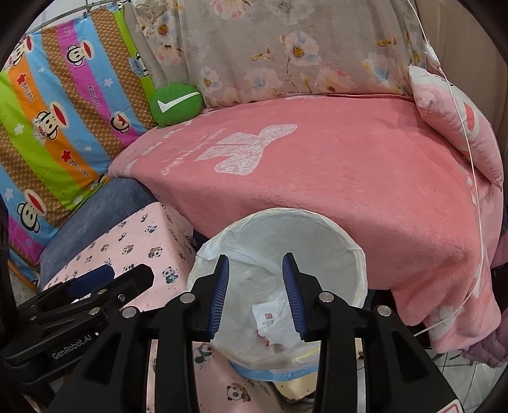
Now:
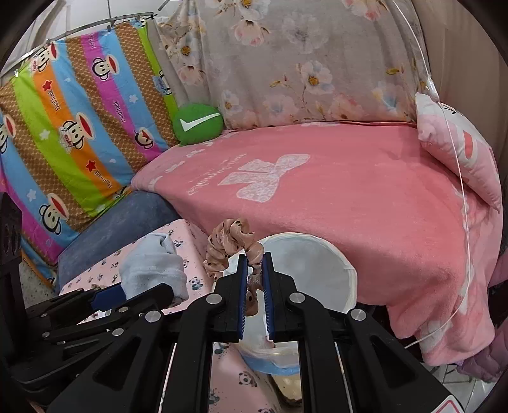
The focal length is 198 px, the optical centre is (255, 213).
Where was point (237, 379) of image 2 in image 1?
[226, 394]
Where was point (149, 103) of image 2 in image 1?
[125, 86]
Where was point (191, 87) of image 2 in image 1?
[168, 67]
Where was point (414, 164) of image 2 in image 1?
[413, 133]
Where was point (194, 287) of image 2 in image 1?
[168, 280]
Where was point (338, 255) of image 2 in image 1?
[340, 233]
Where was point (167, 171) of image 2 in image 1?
[143, 153]
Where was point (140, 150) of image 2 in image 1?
[116, 135]
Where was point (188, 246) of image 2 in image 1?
[162, 231]
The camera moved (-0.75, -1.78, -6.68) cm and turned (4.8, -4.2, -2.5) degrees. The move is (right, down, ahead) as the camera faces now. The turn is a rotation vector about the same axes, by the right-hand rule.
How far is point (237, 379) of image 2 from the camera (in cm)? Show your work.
In image 1: (226, 394)
Lens distortion: too large to triangulate
Depth ≈ 20.3 cm
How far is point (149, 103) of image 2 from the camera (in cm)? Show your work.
In image 1: (125, 86)
Lens distortion: too large to triangulate
Depth ≈ 97.2 cm
